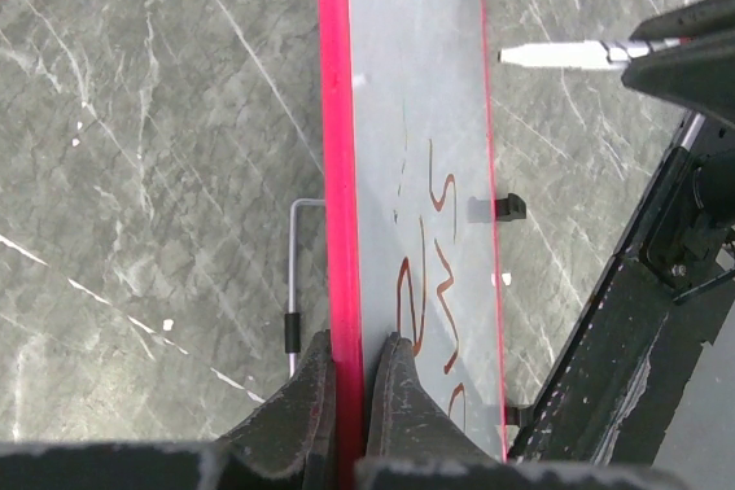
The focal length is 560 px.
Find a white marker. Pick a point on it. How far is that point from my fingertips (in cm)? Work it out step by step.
Where the fingertips would meet: pixel (368, 348), depth ≈ 14.9 cm
White marker: pixel (589, 55), depth ≈ 19.8 cm
Ahead = object depth − fingertip depth = 19.8 − 14.9 = 4.9 cm
Right of the fingertips ≈ 7.6 cm
Down from the fingertips ≈ -9.8 cm
Straight-line distance = √(ahead² + right² + down²) = √(4.9² + 7.6² + (-9.8)²) = 13.3 cm
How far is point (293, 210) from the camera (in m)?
0.372
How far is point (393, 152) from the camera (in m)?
0.158
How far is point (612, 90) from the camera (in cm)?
48.0
